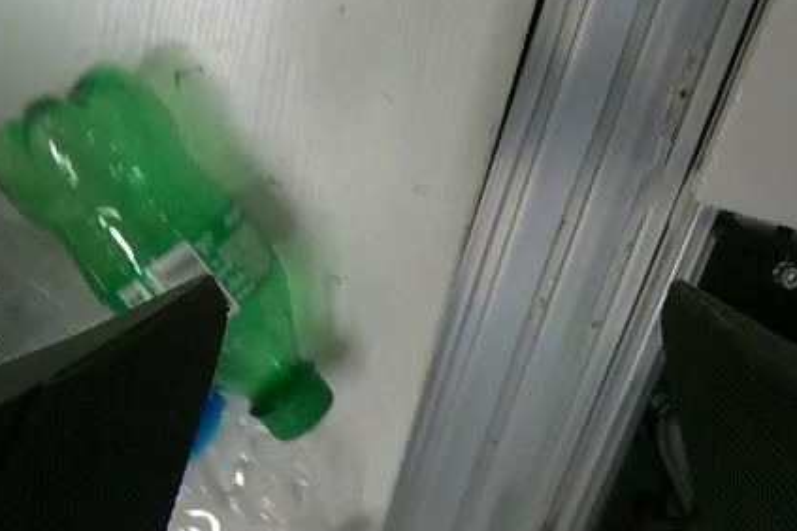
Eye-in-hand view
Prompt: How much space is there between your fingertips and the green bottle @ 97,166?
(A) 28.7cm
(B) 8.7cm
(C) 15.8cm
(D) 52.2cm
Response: (C)

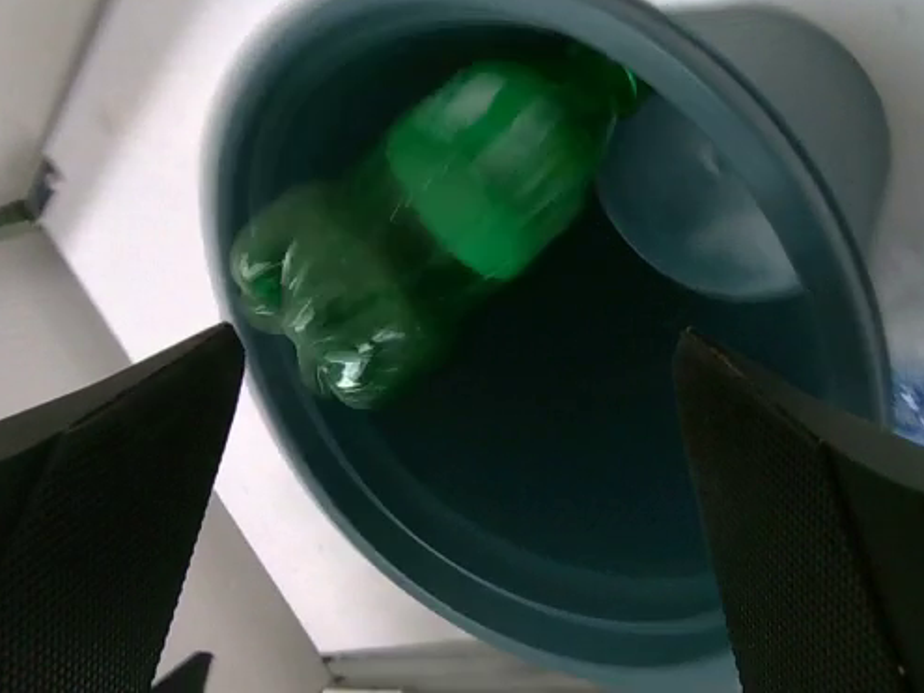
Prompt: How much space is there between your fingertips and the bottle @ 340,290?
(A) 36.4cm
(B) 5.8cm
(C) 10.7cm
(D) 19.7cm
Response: (C)

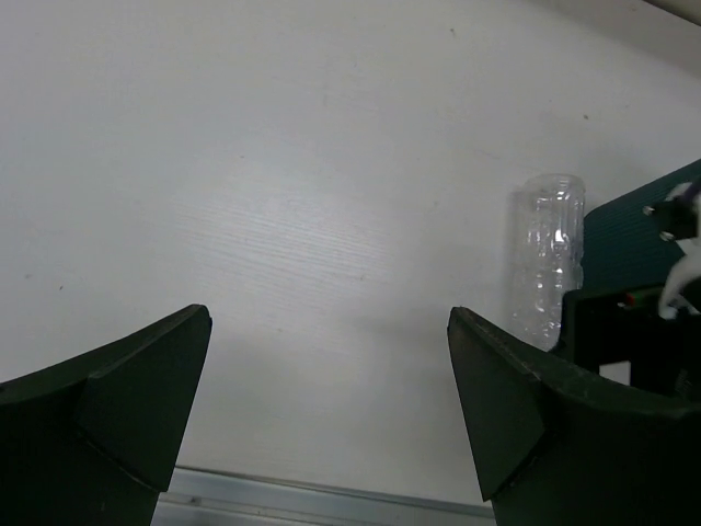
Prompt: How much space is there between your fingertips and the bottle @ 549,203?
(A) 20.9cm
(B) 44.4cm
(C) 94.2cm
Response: (B)

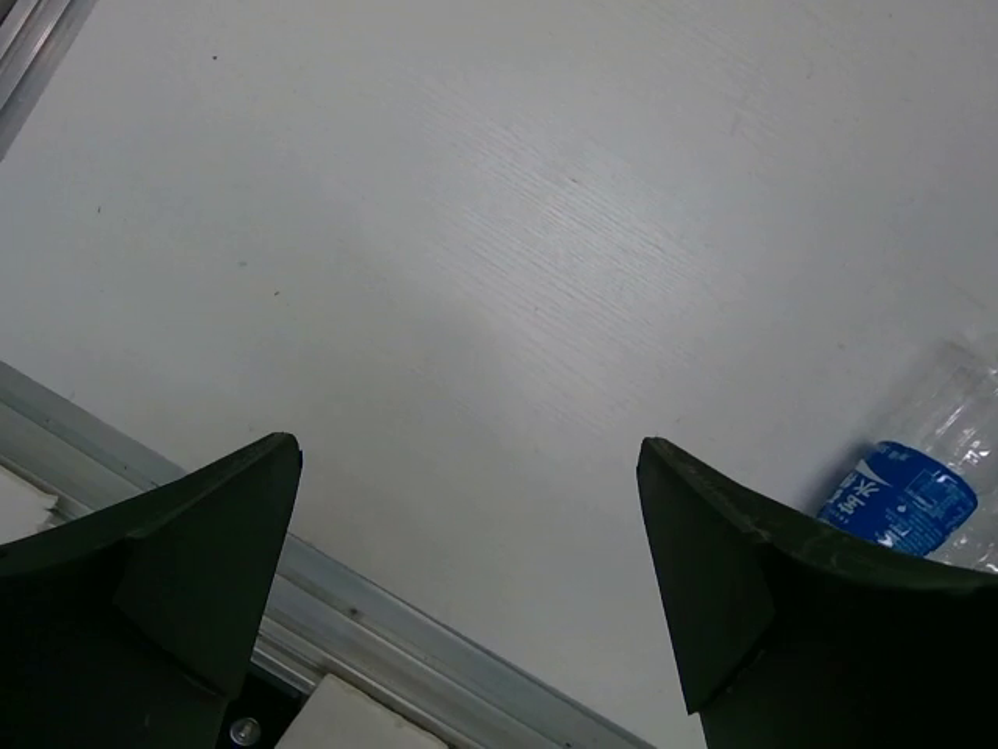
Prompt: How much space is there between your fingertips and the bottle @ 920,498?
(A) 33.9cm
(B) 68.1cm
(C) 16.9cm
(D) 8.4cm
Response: (A)

